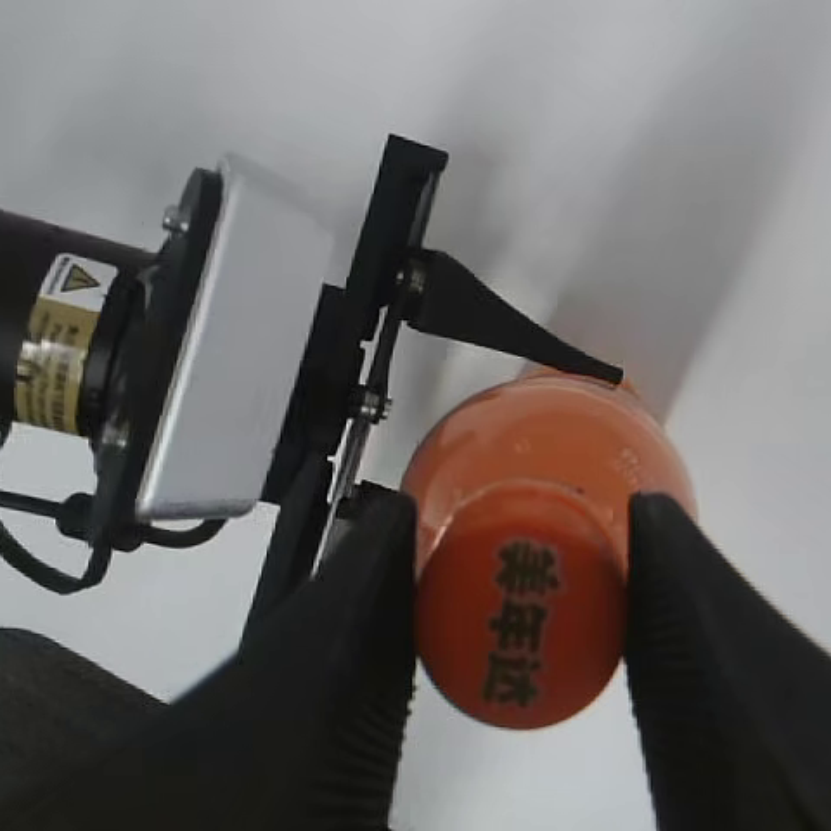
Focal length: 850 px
Under 3 cm from my fingertips to the cap located at <521, 615>?

yep

